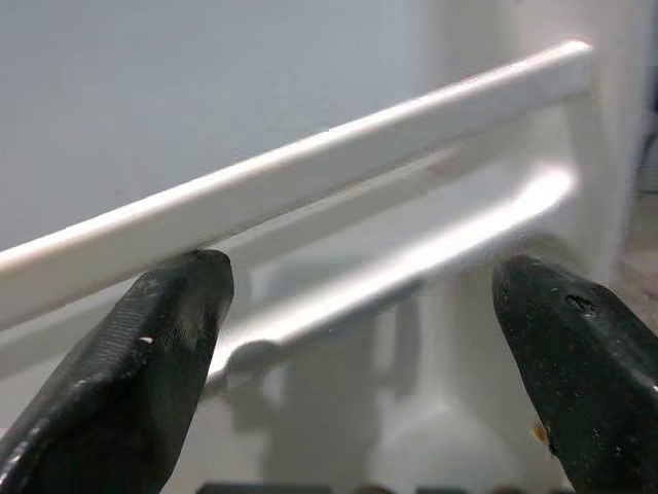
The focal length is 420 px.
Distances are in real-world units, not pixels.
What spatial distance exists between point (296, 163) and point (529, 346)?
0.070 meters

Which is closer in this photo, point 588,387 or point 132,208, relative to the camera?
point 588,387

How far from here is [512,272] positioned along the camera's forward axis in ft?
0.311

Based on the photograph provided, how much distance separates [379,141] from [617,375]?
3.22 inches

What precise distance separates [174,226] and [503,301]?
80mm

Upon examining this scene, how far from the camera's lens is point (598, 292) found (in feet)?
0.247

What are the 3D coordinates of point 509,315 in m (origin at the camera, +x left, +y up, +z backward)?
(-0.039, -0.015, -0.093)

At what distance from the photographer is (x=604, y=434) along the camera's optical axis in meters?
0.065

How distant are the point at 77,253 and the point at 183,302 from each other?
0.116ft

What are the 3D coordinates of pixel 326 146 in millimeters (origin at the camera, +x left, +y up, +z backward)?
(2, 27, -113)

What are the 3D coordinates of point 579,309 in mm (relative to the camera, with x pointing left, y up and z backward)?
(-43, -11, -72)

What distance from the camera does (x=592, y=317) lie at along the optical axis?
6.9cm

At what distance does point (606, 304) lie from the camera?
7.2 centimetres

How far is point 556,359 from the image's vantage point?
0.075 meters

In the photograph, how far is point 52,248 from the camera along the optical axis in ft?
0.296

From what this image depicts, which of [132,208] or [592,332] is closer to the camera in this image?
[592,332]

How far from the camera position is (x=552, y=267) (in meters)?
0.089

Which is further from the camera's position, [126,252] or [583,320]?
[126,252]

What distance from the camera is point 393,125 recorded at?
0.395 ft

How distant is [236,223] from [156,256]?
21mm
